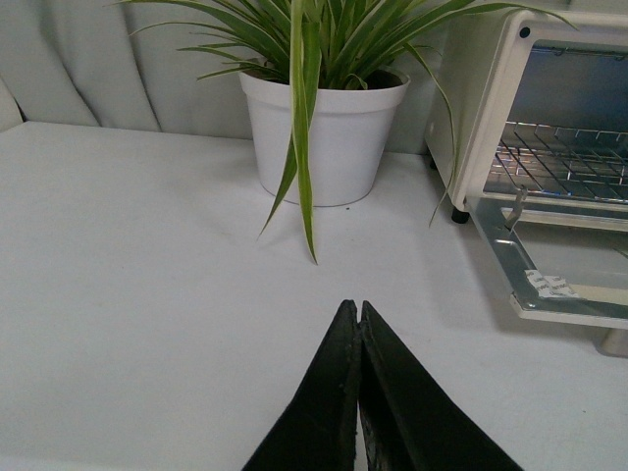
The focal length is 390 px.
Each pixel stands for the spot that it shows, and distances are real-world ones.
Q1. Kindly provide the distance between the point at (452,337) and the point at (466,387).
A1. 43 millimeters

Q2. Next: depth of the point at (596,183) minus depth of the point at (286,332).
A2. 144 millimeters

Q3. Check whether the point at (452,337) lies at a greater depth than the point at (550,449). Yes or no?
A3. yes

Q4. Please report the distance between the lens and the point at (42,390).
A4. 234 millimeters

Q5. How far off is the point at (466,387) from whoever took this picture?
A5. 251 millimeters

